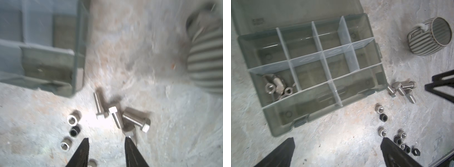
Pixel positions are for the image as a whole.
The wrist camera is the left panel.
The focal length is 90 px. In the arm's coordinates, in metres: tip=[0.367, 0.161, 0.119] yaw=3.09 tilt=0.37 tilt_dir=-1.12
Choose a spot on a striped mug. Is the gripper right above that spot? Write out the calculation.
Striped mug: at (214, 60)
Where the gripper would land: (113, 112)
Error right in the image ≈ 0.111 m
Error up in the image ≈ 0.079 m
Image right, in the arm's axes = (cos(yaw), sin(yaw)) = (cos(3.09), sin(3.09)) = (-0.999, 0.052)
Image up, in the arm's axes = (-sin(yaw), cos(yaw)) = (-0.052, -0.999)
Move = error right * image right + error up * image up = 0.111 * (-0.999, 0.052) + 0.079 * (-0.052, -0.999) = (-0.115, -0.073) m
Target = tip + move = (0.367, 0.161) + (-0.115, -0.073) = (0.252, 0.088) m
Distance to move = sqrt((-0.115)^2 + (-0.073)^2) = 0.136 m
Lined up (within 0.02 m)? 0.136 >= 0.02, so no
